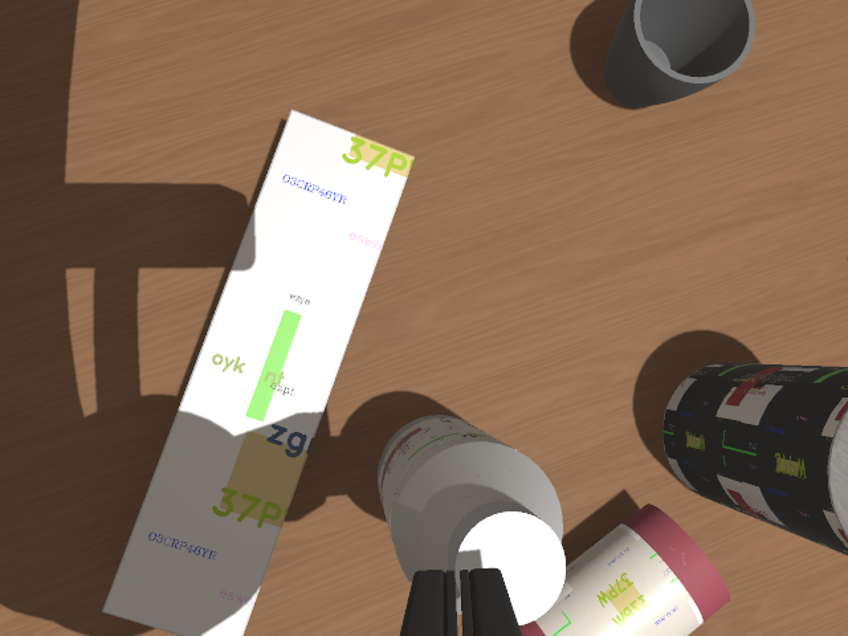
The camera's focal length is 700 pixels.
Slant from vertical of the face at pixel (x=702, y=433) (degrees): 0
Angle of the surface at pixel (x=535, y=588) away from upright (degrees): 90
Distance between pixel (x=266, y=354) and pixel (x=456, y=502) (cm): 11
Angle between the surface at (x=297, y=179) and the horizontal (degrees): 0
